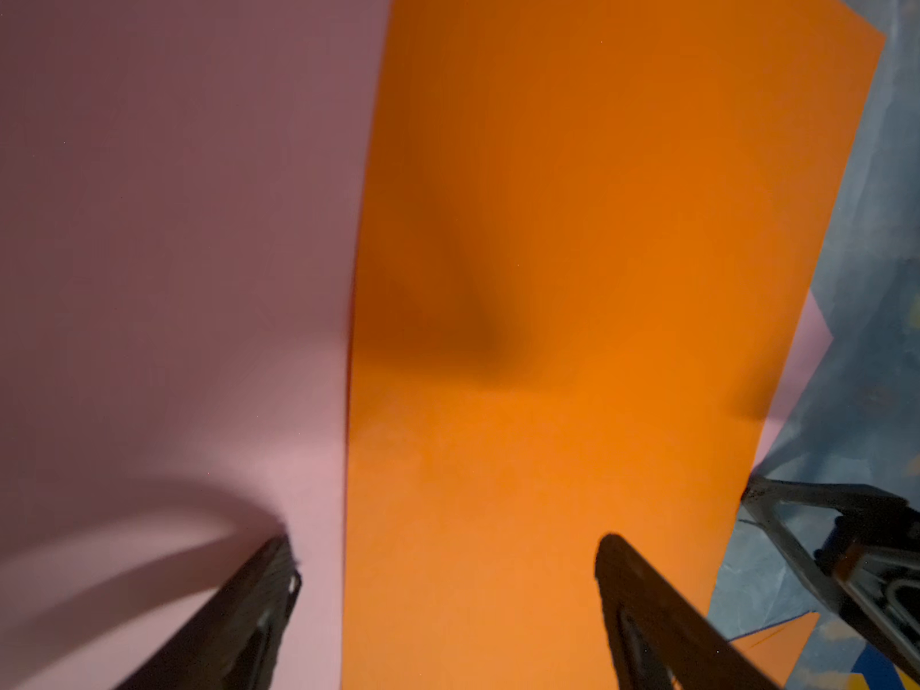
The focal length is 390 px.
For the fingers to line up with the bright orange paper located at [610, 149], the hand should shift 45 millimetres to the right.
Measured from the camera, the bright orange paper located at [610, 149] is 106 millimetres away.
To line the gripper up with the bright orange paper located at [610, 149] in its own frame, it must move 84 millimetres up.
